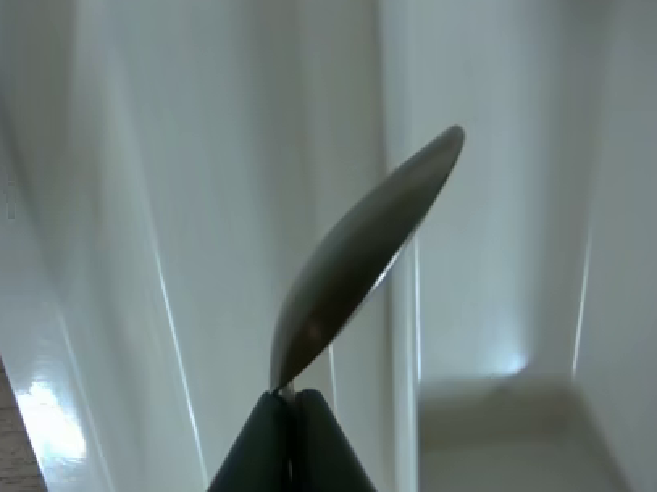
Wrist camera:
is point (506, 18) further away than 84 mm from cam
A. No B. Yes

B.

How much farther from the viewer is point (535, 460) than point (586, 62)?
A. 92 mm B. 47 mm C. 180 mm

B.

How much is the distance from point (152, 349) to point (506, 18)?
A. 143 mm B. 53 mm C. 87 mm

A.

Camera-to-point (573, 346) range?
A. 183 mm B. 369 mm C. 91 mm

A.

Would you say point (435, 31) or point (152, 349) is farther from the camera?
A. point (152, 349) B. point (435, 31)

A.

